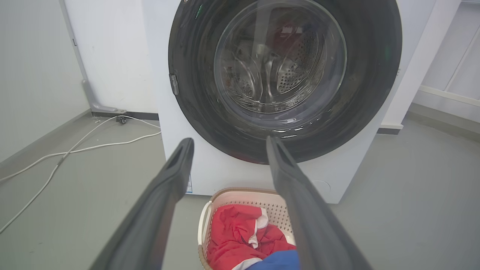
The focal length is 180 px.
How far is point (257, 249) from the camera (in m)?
0.49
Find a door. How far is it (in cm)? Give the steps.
Position in the image: (375, 75)
Opposite edges: (170, 82), (393, 82)
Size in pixels = 393 - 170 = 223 px
Actual size ≈ 48.9 cm
Depth = focal length * actual size / size in pixels = 180 * 48.9 / 223 = 39.5 cm
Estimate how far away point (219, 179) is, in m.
0.62
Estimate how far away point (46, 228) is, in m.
0.56
